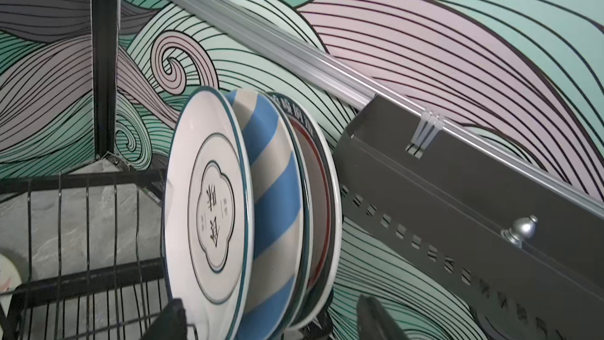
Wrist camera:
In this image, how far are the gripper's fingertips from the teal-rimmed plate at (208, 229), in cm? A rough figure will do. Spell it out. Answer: Nineteen centimetres.
